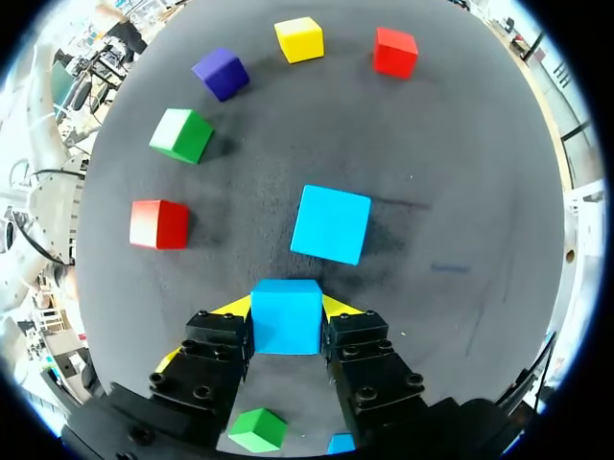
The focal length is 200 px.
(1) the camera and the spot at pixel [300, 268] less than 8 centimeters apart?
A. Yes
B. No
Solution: B.
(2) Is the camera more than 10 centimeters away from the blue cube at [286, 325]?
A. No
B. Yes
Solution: A.
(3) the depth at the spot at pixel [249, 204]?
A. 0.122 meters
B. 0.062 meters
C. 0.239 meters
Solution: A.
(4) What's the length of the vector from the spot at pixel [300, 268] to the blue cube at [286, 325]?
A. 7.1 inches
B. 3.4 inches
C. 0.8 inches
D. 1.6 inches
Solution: D.
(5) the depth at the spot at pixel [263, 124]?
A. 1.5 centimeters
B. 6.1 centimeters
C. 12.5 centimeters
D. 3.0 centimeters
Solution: C.
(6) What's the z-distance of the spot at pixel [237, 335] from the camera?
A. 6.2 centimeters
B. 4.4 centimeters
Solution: A.
